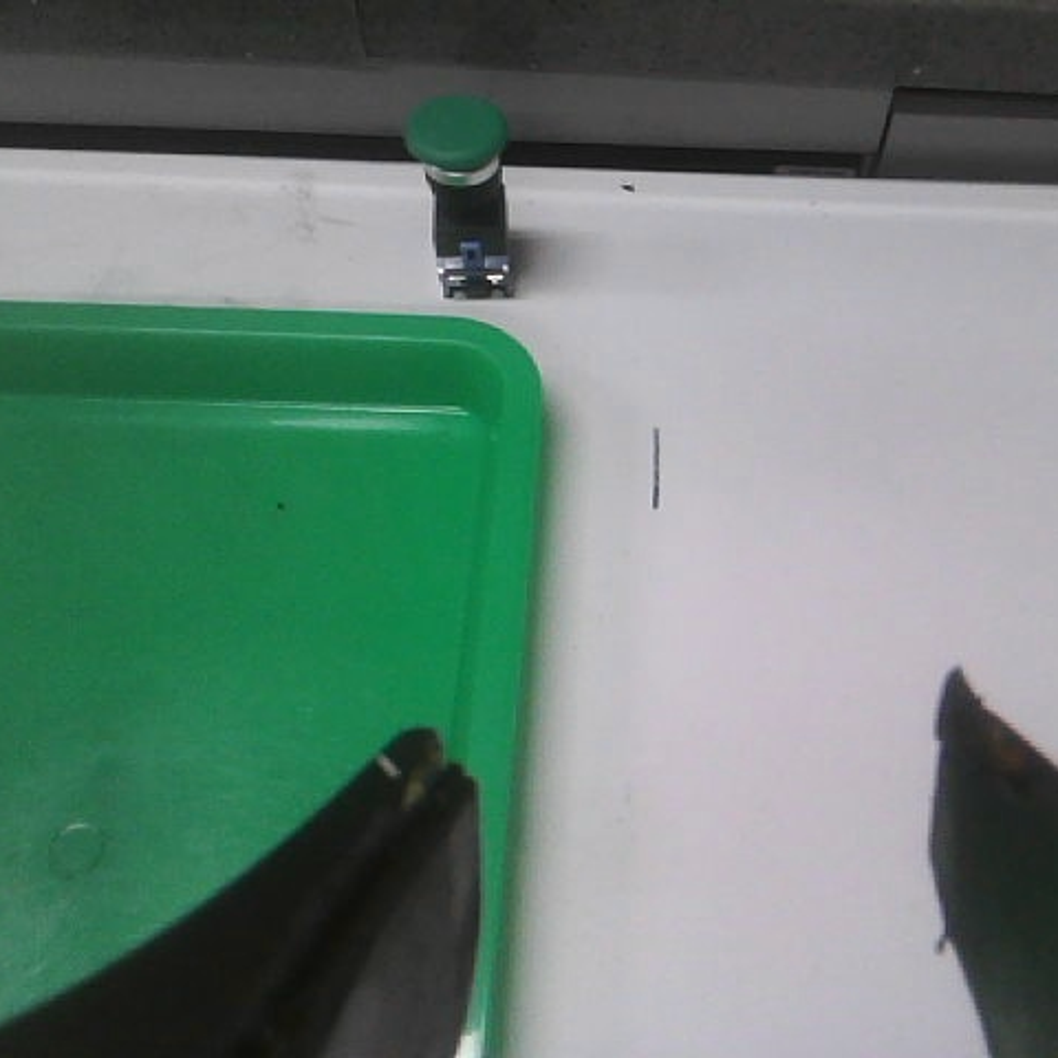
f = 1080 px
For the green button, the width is 3.7 cm.
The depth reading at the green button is 40.5 cm.
